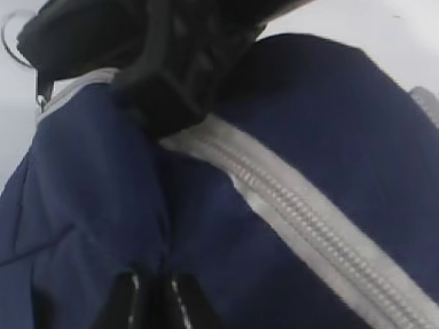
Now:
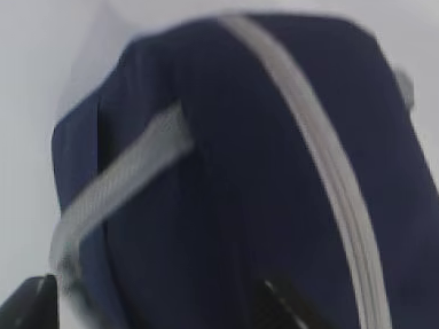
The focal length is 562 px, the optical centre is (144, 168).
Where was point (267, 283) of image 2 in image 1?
on the gripper
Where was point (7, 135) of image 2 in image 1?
out of view
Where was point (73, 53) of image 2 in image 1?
out of view
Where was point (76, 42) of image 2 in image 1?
out of view
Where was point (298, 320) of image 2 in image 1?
on the gripper
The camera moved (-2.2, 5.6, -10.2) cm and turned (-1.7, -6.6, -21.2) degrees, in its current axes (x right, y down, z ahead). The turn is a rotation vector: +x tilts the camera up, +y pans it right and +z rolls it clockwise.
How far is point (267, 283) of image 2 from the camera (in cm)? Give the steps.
Same point in image 1: it moves with the camera, so can't triangulate
Depth ≈ 11.0 cm
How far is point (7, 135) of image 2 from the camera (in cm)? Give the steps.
Same point in image 1: out of view, so can't triangulate
Depth ≈ 44.2 cm
